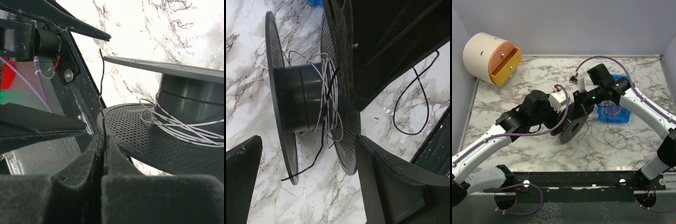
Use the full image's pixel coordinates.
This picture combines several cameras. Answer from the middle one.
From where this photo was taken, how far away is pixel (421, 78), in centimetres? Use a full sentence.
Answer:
The camera sees pixel (421, 78) at a depth of 38.8 centimetres.
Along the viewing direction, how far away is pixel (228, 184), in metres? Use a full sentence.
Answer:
Along the camera's viewing axis, pixel (228, 184) is 0.086 metres out.
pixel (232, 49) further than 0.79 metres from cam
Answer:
no
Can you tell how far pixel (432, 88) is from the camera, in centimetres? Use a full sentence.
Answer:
The estimated depth of pixel (432, 88) from the camera is 38.9 centimetres.
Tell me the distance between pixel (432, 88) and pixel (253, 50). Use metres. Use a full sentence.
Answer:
The real-world distance between pixel (432, 88) and pixel (253, 50) is approximately 0.331 metres.
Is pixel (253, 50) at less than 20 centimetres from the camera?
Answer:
no
